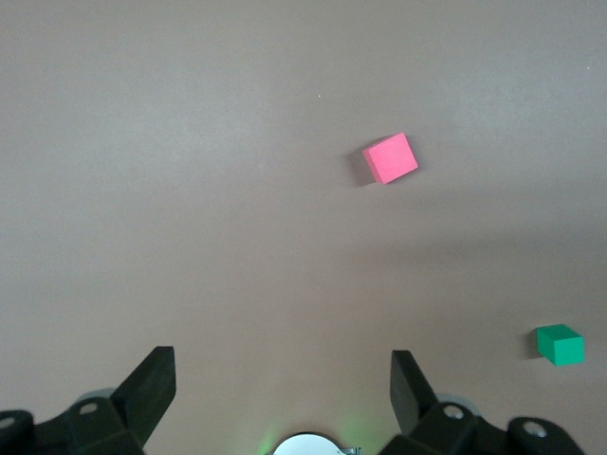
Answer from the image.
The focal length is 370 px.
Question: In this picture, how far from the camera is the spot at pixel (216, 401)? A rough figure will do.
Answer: The camera sees the spot at pixel (216, 401) at a depth of 72 cm.

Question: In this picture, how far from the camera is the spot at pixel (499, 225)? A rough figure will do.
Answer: The camera sees the spot at pixel (499, 225) at a depth of 64 cm.

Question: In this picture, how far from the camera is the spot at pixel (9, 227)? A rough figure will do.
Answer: The camera sees the spot at pixel (9, 227) at a depth of 65 cm.

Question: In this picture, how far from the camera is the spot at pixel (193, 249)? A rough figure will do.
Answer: The camera sees the spot at pixel (193, 249) at a depth of 65 cm.

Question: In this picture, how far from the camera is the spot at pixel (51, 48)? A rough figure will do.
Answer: The camera sees the spot at pixel (51, 48) at a depth of 59 cm.

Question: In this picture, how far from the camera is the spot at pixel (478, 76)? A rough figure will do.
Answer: The camera sees the spot at pixel (478, 76) at a depth of 59 cm.

